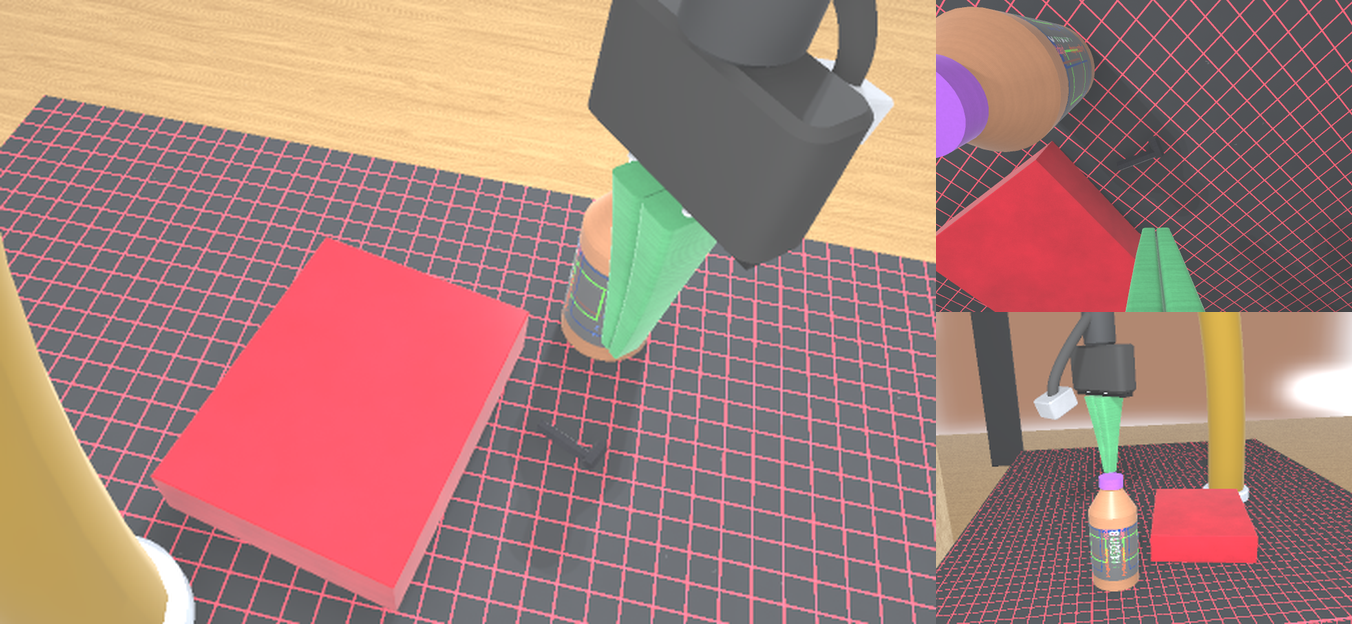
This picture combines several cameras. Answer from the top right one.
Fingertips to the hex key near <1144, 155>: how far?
11.0 cm
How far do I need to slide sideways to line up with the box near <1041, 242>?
left: 9.1 cm
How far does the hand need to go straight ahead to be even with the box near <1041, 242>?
7.8 cm
